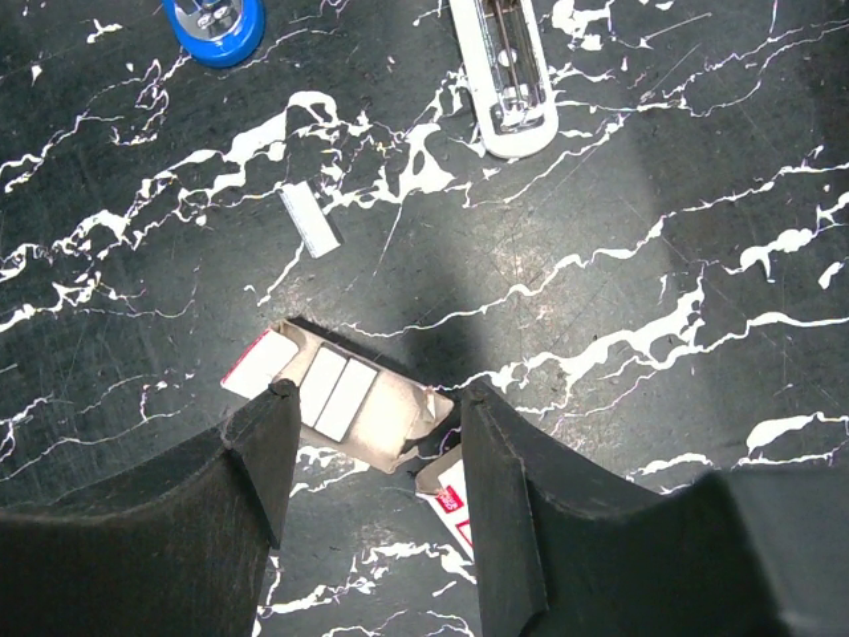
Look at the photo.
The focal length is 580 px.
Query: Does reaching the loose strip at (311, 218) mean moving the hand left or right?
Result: Left.
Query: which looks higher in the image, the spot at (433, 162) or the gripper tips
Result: The spot at (433, 162).
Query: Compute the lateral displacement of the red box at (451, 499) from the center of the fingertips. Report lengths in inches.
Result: 1.0 in right.
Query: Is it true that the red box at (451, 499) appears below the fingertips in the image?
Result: Yes.
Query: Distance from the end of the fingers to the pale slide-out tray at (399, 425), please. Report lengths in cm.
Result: About 9.1 cm.
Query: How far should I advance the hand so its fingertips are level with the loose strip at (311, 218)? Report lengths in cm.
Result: About 10.5 cm.
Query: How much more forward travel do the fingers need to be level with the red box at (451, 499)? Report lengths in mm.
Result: About 6 mm.
